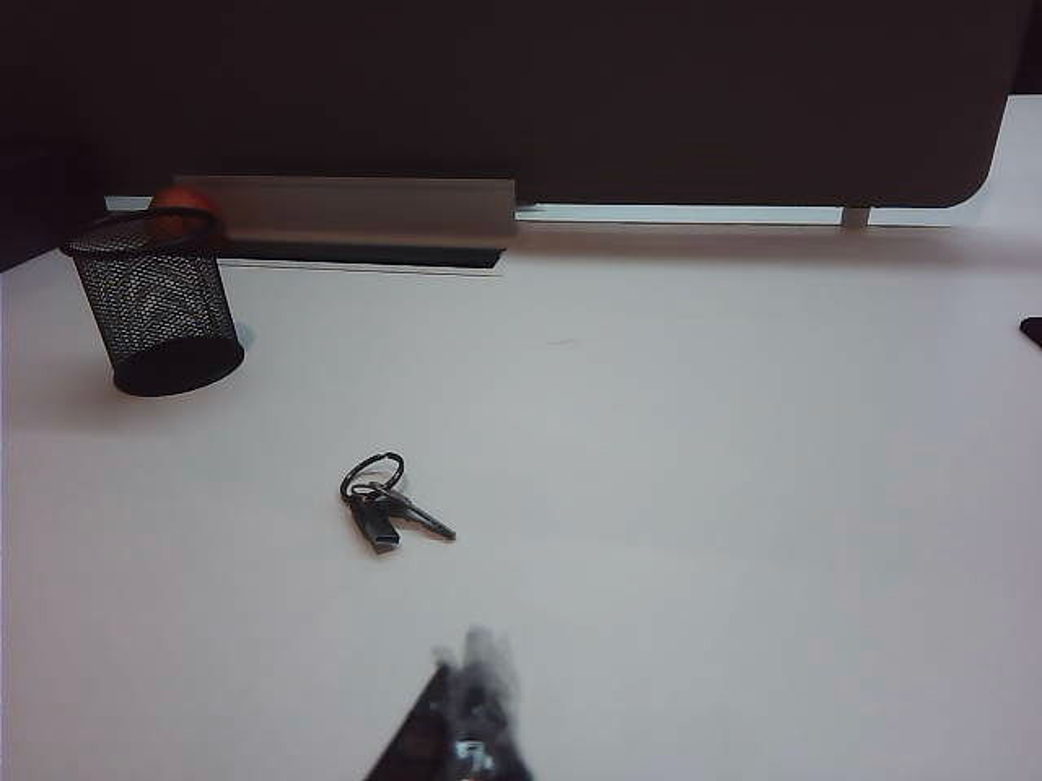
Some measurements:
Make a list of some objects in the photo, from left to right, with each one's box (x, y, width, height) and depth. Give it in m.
black desk divider panel: [0, 0, 1031, 207], 0.671 m
black mesh pen holder: [62, 208, 182, 189], 0.452 m
red ball: [148, 185, 75, 57], 0.501 m
key ring with keys: [340, 452, 64, 49], 0.382 m
black plastic object: [347, 495, 54, 58], 0.356 m

